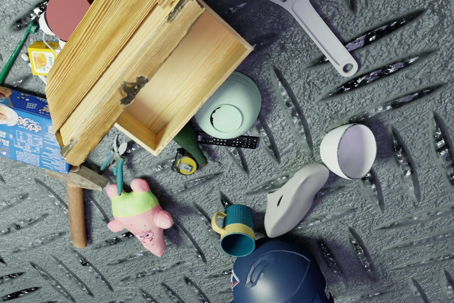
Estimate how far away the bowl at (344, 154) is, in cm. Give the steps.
Edges: (319, 151), (376, 151)
Real span across the view ≈ 12.0 cm
Span in the image = 376 - 319 = 57 px
Focal length ≈ 410 px
Depth = focal length × real span / span in the image = 410 × 12.0 / 57 = 86.3 cm
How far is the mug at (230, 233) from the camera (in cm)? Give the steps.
Edges: (235, 204), (235, 257)
Real span across the view ≈ 13.2 cm
Span in the image = 257 - 204 = 53 px
Depth = focal length × real span / span in the image = 410 × 13.2 / 53 = 102.1 cm
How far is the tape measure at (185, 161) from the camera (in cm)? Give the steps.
Edges: (174, 158), (198, 166)
Real span across the view ≈ 5.9 cm
Span in the image = √((198 - 174)² + (166 - 158)²) = 25 px
Depth = focal length × real span / span in the image = 410 × 5.9 / 25 = 96.8 cm
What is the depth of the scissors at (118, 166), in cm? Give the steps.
Edges: (124, 142), (119, 195)
Real span across the view ≈ 12.9 cm
Span in the image = √((124 - 119)² + (195 - 142)²) = 53 px
Depth = focal length × real span / span in the image = 410 × 12.9 / 53 = 99.8 cm
